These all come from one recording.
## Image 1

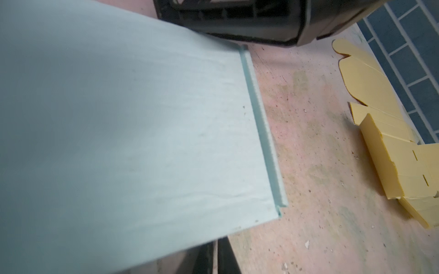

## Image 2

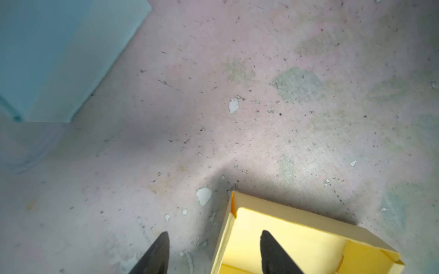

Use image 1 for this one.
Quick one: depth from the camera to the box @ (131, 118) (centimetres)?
7.4
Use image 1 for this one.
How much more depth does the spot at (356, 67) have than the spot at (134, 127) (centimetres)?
22.3
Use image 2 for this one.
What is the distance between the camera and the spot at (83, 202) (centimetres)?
19.8
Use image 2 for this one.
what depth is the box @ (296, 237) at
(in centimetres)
18.2
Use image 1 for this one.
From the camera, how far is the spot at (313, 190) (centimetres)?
15.5
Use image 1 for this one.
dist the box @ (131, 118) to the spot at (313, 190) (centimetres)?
17.1
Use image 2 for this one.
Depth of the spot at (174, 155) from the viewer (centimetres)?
17.5
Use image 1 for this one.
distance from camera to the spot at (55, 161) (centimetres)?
5.9
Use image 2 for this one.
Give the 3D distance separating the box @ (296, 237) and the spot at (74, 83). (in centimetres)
28.2
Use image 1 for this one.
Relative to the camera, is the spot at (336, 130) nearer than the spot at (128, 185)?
no
